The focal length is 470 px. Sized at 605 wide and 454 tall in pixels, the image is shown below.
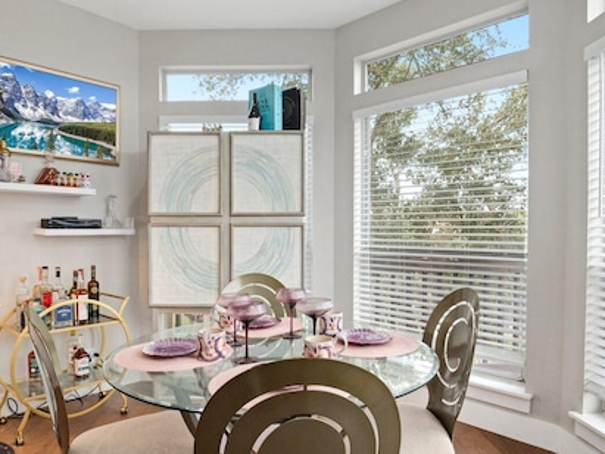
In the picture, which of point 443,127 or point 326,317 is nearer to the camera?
point 326,317

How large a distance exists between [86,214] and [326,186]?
1.86 m

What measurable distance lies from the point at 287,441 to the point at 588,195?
2174 millimetres

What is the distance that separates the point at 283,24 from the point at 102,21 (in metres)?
1.39

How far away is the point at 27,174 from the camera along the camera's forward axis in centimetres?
317

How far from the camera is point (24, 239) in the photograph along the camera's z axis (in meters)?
3.13

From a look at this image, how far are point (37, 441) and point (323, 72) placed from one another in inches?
127

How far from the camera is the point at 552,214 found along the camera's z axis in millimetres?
2691

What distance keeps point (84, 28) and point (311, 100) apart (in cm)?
180

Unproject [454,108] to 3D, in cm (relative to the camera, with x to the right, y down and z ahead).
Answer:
(99, -78, 312)

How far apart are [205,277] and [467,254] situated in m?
1.80

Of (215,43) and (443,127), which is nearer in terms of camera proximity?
(443,127)

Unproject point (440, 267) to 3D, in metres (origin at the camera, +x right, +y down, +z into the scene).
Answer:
(0.93, 0.27, 3.20)

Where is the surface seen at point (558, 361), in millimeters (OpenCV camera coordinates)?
(1433, 756, 2678)

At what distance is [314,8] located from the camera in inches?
134

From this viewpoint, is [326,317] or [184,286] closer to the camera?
[326,317]

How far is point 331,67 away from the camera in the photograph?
12.3ft

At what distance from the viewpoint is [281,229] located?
336 centimetres

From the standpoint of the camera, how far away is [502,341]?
116 inches

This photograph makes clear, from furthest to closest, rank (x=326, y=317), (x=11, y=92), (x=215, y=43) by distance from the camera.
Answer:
(x=215, y=43)
(x=11, y=92)
(x=326, y=317)

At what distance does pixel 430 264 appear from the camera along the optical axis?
3.25 m

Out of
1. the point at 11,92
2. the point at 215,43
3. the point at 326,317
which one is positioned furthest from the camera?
the point at 215,43

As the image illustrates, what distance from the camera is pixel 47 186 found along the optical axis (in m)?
3.05
